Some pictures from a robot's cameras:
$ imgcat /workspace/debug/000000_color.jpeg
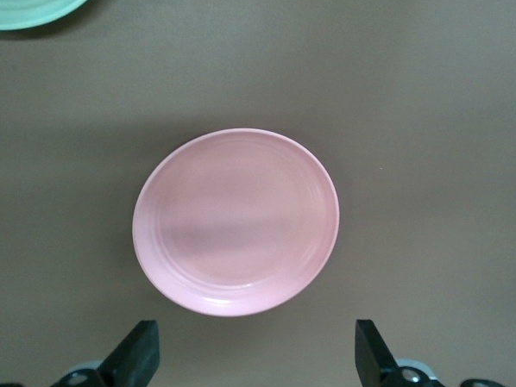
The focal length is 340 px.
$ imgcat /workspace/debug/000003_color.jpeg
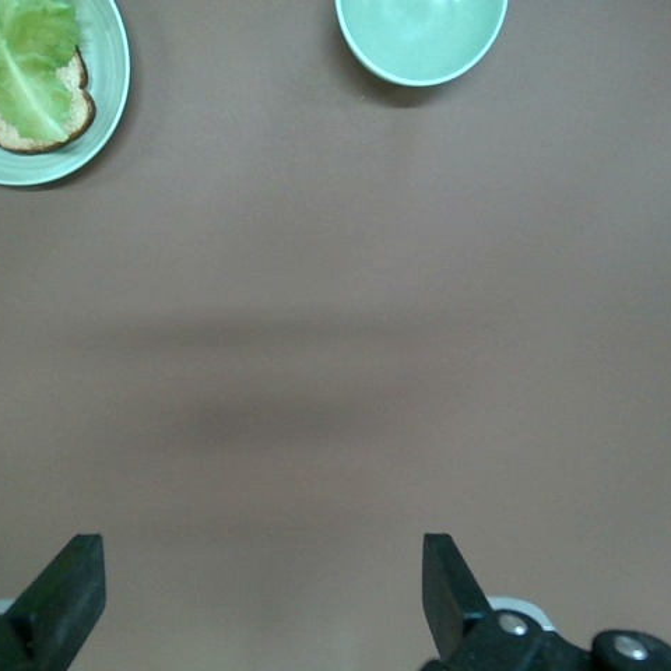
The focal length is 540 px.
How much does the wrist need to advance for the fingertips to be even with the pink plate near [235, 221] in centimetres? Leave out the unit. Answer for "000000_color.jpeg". 18.1
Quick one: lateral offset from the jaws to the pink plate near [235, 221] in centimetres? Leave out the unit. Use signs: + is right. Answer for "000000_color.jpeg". -3.5
